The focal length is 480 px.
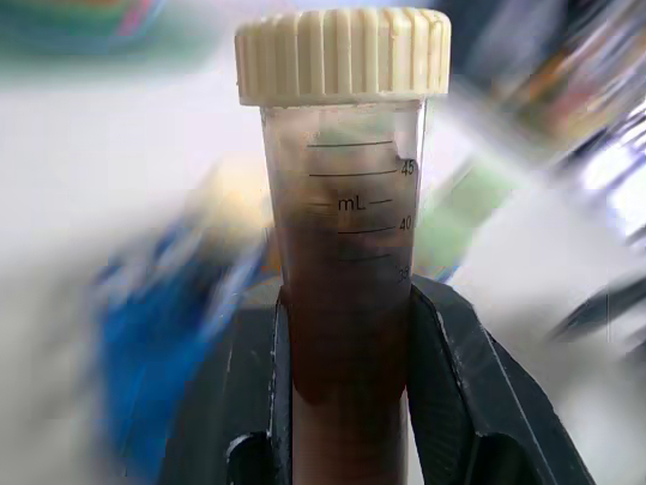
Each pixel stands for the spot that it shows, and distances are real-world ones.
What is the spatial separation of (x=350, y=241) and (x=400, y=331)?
0.021 m

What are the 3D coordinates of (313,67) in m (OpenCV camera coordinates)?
(-0.001, -0.025, 0.067)

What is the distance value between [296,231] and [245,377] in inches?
1.00

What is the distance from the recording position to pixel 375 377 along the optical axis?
0.275 feet

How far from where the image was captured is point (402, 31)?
6.7 centimetres

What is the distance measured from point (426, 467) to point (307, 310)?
1.26 inches

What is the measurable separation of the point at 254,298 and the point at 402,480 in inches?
2.03

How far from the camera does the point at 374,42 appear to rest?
66 mm

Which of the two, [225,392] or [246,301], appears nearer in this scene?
[225,392]

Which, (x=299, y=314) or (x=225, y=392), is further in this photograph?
(x=299, y=314)

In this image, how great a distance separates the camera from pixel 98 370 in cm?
23.4

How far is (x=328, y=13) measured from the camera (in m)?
0.065

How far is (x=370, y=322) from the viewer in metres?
0.080

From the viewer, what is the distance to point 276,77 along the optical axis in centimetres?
7.0

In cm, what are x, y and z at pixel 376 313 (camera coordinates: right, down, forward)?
(0.9, 1.2, 8.0)

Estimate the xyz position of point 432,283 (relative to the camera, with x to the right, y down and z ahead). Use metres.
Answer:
(0.020, 0.007, 0.087)

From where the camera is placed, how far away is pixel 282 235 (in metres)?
0.082

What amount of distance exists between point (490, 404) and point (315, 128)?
0.046 m

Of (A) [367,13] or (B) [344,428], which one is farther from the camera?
(B) [344,428]

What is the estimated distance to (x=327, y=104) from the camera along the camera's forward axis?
0.069 m
